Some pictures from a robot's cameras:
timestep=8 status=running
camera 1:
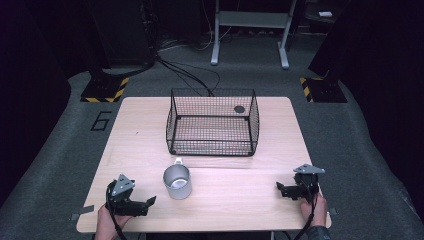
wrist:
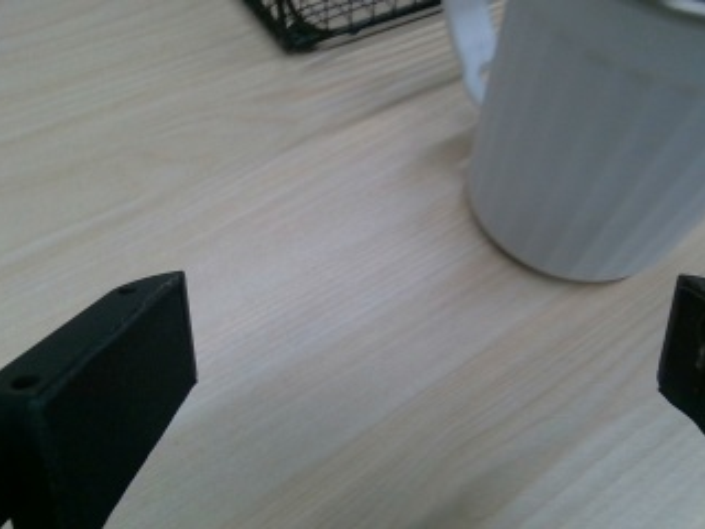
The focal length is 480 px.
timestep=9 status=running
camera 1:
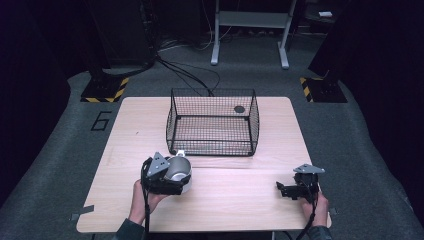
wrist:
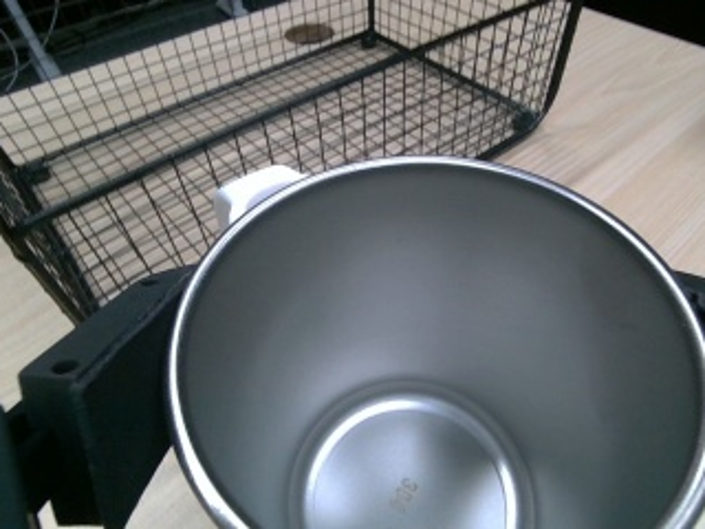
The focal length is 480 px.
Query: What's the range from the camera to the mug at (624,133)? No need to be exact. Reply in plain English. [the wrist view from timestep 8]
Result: That's 4 inches.
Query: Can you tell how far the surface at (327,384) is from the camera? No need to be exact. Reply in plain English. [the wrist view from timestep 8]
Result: Approximately 6 inches.
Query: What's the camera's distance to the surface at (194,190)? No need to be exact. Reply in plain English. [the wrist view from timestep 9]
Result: Estimated at 12 inches.
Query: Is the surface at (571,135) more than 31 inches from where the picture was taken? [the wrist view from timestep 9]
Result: no
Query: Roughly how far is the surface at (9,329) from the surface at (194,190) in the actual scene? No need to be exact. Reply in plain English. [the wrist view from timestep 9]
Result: Estimated: 5 inches.
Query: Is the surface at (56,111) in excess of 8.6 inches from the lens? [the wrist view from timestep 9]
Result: yes
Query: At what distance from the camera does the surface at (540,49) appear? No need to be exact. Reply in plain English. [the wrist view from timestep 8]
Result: Depth: 4 inches.
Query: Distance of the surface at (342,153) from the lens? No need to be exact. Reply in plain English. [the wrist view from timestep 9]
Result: Close to 13 inches.
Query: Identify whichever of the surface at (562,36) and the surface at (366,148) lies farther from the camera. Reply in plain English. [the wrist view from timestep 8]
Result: The surface at (366,148) sits farther back.
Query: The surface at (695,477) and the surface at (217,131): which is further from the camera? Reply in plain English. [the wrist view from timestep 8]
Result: I'd go with the surface at (217,131).
